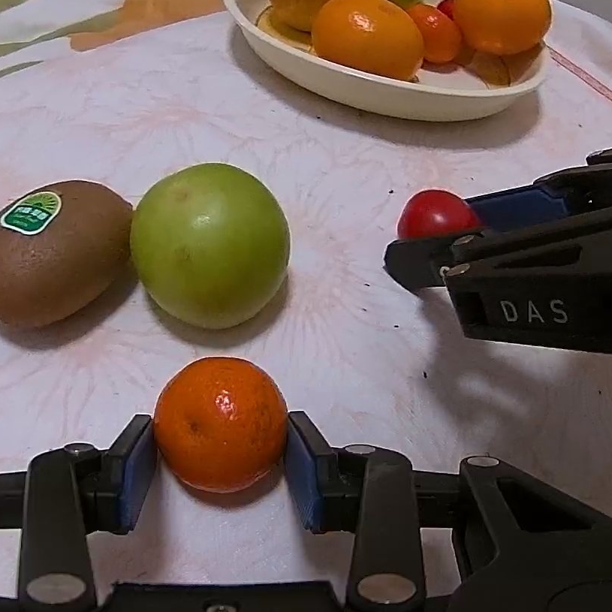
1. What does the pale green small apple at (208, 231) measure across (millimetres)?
About 50 mm, judging by the image.
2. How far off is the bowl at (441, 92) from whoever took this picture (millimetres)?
It's 231 mm away.
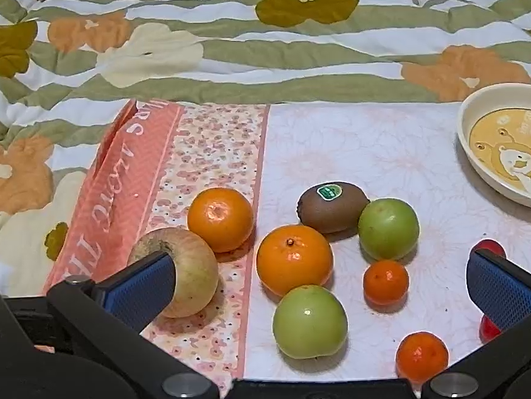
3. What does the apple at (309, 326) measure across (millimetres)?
About 53 mm, judging by the image.
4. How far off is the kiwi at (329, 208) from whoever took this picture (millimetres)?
It's 392 mm away.
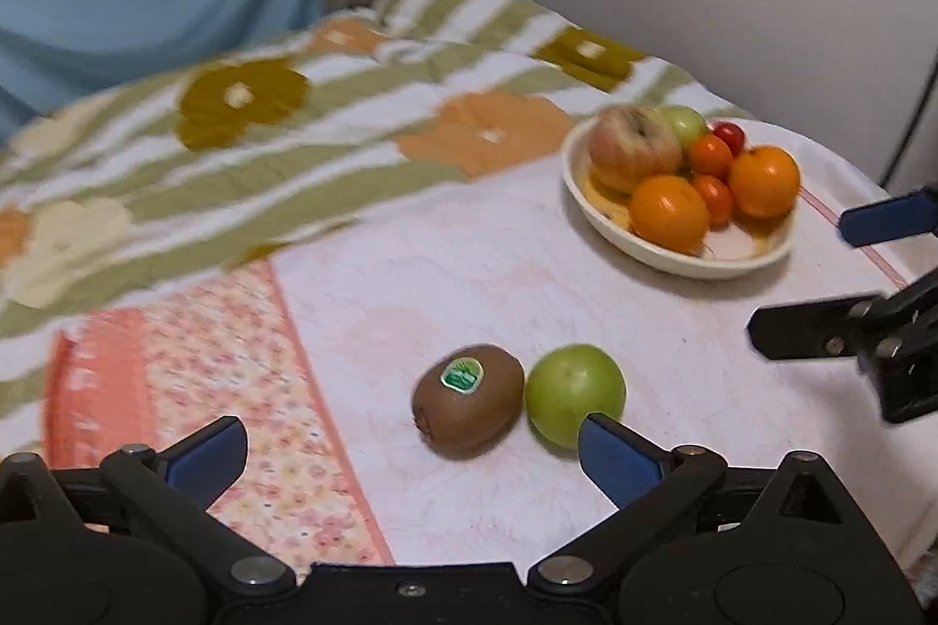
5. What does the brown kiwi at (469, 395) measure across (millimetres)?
About 63 mm, judging by the image.
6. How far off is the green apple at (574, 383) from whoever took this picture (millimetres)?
It's 241 mm away.
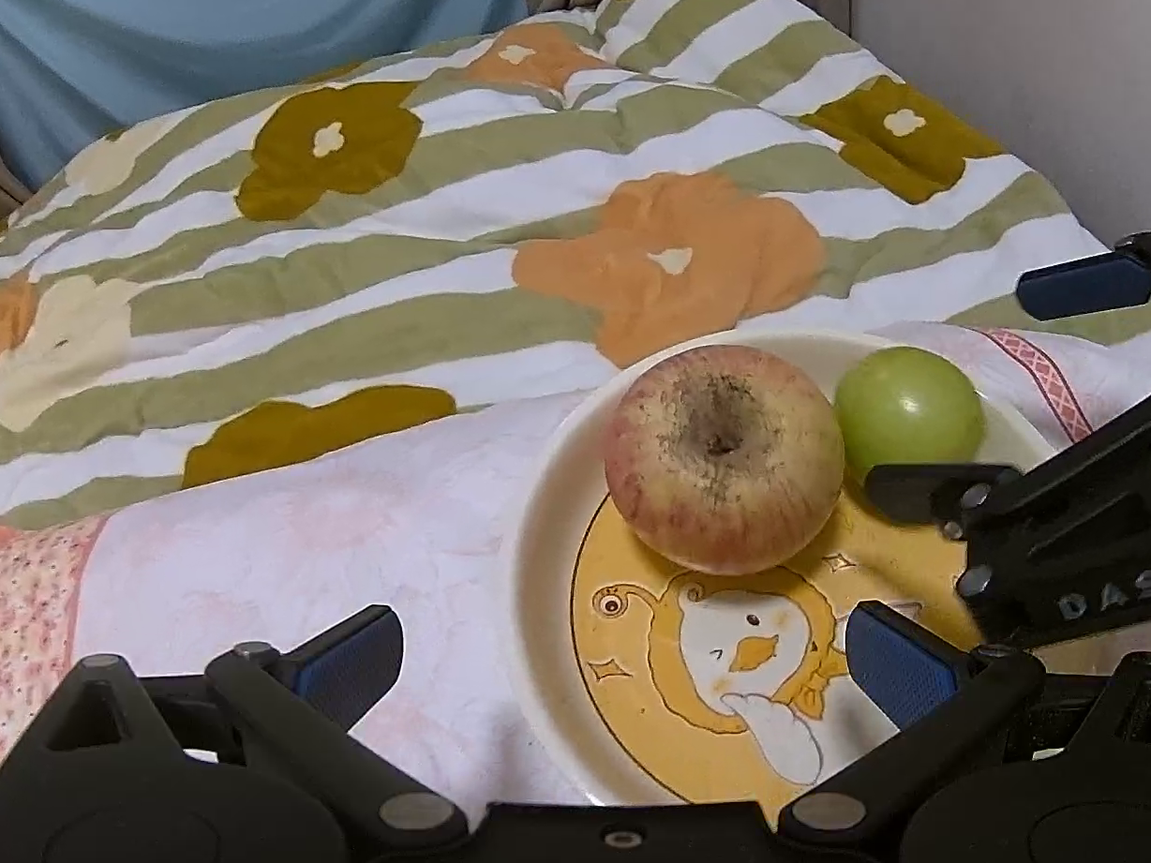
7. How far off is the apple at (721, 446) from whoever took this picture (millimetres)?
It's 196 mm away.
